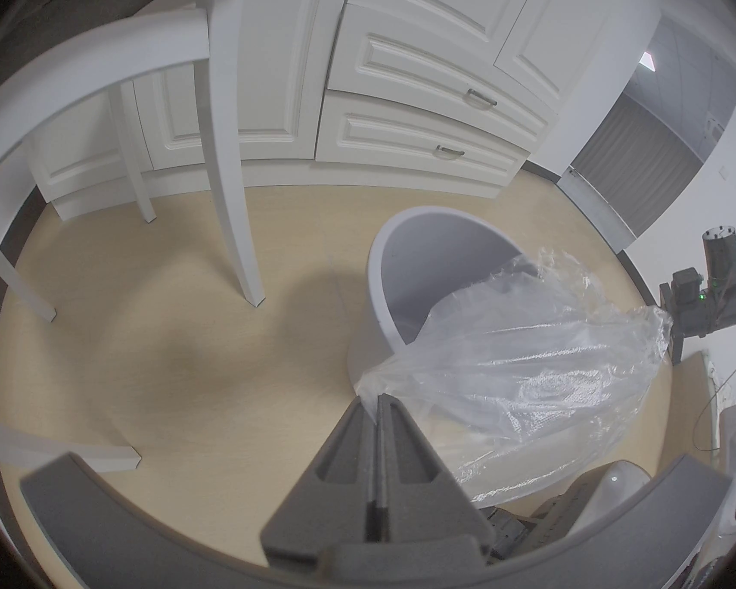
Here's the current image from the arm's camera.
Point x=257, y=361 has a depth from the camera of 0.316 metres.
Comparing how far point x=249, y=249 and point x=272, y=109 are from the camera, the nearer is point x=249, y=249.
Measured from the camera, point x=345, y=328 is 0.383 metres away.
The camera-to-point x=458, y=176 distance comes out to 0.685 metres.
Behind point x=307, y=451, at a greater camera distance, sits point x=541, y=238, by 0.551 metres.
